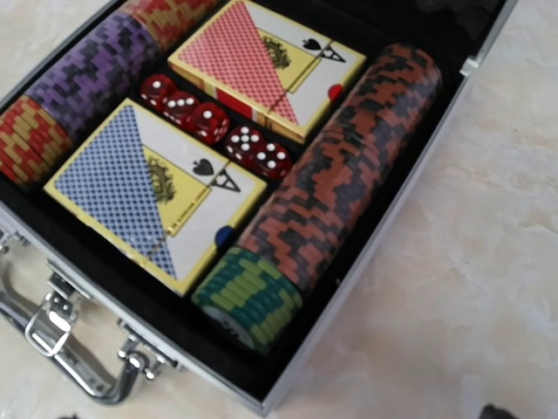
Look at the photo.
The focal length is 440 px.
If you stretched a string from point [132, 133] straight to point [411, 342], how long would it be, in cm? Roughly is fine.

about 17 cm

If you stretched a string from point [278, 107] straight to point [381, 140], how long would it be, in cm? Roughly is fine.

about 6 cm

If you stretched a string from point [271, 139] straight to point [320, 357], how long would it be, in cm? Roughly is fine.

about 11 cm

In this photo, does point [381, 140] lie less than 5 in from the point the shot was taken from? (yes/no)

no

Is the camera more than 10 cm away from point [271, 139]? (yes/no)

yes

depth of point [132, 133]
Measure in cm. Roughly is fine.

about 22 cm

